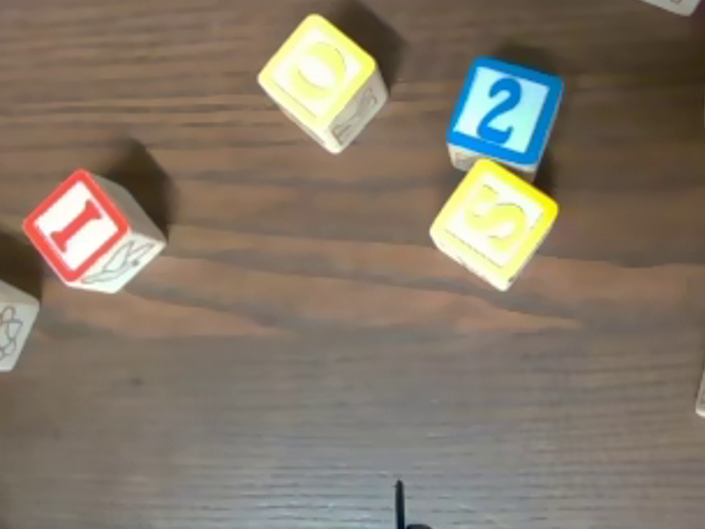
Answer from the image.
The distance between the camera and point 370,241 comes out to 27 cm.
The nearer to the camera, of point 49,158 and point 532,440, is point 532,440.
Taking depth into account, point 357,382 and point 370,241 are 5 cm apart.
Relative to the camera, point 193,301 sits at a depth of 28 cm.
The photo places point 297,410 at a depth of 27 cm.
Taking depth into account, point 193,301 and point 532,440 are 13 cm apart.
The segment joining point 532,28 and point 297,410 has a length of 16 cm.
